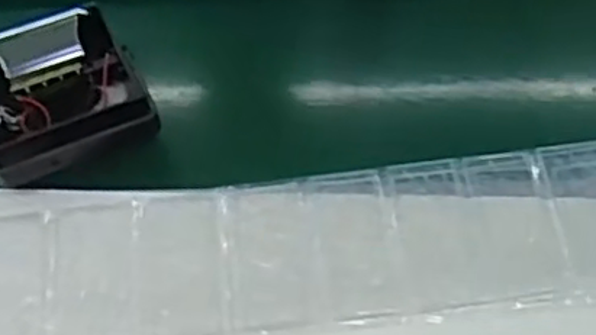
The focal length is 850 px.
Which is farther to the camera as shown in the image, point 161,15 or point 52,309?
point 161,15

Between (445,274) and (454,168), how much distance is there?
66mm

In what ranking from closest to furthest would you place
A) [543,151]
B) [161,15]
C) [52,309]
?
[52,309]
[543,151]
[161,15]

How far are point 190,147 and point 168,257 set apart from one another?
0.497m

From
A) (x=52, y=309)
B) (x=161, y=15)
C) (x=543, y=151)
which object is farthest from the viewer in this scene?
(x=161, y=15)

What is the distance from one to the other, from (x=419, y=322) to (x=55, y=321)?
0.602 ft

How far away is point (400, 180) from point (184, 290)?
135 millimetres

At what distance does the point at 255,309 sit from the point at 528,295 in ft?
0.470

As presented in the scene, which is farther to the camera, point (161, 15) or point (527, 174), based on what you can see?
point (161, 15)

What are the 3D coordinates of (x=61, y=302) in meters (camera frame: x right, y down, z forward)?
(-0.119, 0.068, 0.440)

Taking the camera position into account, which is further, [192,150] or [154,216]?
[192,150]

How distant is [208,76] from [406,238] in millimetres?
508

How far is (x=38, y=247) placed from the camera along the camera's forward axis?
46.0 centimetres

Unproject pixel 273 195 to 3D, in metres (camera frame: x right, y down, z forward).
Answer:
(-0.014, 0.015, 0.478)

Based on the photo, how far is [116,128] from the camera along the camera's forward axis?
48.4cm

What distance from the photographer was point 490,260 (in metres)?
0.453

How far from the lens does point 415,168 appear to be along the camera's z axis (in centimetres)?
48.4

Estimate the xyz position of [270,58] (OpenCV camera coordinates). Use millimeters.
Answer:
(-30, -120, 946)

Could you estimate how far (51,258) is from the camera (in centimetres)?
45.6

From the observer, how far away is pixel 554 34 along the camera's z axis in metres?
0.916

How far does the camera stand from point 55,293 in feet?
1.456

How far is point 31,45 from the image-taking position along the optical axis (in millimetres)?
521

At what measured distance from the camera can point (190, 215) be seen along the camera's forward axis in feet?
1.545
